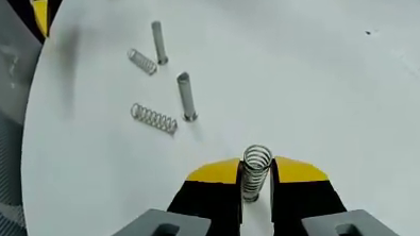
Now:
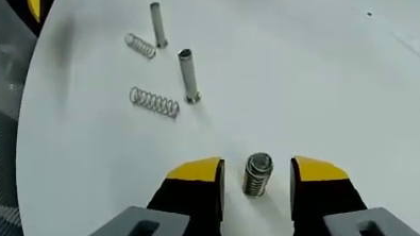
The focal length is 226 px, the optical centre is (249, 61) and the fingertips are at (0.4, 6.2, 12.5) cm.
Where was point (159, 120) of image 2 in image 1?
[158, 135]
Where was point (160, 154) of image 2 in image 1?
[158, 168]
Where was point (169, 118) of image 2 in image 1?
[167, 134]
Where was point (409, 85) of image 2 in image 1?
[404, 106]
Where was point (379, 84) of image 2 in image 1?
[372, 105]
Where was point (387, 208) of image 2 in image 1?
[368, 212]
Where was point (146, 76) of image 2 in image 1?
[146, 91]
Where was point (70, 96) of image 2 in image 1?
[75, 107]
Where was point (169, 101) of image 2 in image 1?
[168, 118]
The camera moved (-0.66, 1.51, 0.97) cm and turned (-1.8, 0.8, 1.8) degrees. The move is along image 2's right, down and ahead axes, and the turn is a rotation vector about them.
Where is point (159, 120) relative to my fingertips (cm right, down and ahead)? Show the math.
Match in image 1: (158, 135)
Lens distortion: too large to triangulate
Depth by eye ≈ 19.1 cm
Right of the camera ≈ -8.3 cm
Down from the camera ≈ 5.4 cm
From the fingertips = (right, down, depth) - fingertips = (-8.3, 5.4, 19.1) - (0.4, 6.2, 12.5) = (-8.7, -0.8, 6.6) cm
Is that point where the fingertips would close? no
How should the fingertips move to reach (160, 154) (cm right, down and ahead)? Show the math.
Match in image 1: (158, 168)
Lens distortion: too large to triangulate
Depth by eye ≈ 16.6 cm
Right of the camera ≈ -7.5 cm
Down from the camera ≈ 7.7 cm
From the fingertips = (right, down, depth) - fingertips = (-7.5, 7.7, 16.6) - (0.4, 6.2, 12.5) = (-7.9, 1.5, 4.1) cm
Is that point where the fingertips would close? no
